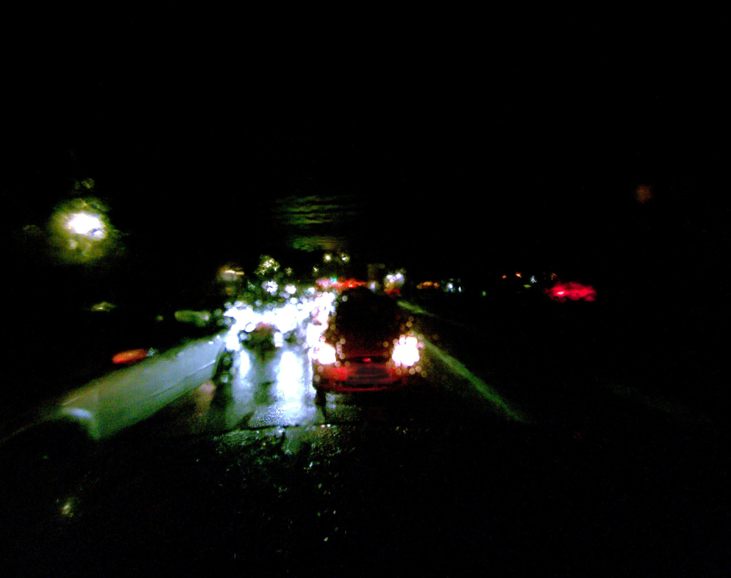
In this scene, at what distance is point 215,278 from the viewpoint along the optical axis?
68.6 feet

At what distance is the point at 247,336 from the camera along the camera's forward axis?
7998mm

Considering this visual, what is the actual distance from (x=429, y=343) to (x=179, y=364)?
559 cm

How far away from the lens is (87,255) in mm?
11060

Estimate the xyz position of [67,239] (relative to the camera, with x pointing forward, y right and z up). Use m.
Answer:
(10.31, -12.01, 2.11)

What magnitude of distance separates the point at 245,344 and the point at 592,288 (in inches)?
325

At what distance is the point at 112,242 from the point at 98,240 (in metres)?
0.63

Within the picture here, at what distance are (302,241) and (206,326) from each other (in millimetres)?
15119

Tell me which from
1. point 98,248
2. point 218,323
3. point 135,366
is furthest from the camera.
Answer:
point 98,248

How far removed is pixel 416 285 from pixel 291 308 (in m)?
67.0

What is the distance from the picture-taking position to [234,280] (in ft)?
77.2

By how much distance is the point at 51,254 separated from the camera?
9776 millimetres

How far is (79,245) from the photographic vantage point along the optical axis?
10.7 metres

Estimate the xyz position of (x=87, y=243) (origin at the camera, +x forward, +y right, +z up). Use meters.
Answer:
(11.05, -12.06, 2.10)

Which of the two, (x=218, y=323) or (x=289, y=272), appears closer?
(x=218, y=323)

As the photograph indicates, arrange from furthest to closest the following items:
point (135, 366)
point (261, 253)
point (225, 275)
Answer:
point (261, 253), point (225, 275), point (135, 366)

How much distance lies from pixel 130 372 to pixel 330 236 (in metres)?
14.7

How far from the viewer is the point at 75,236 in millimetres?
10632

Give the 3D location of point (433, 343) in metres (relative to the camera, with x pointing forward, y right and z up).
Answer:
(7.05, 1.83, -1.40)

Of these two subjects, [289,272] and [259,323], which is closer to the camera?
[259,323]

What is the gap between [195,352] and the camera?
3.63m

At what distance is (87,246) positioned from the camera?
36.3 ft
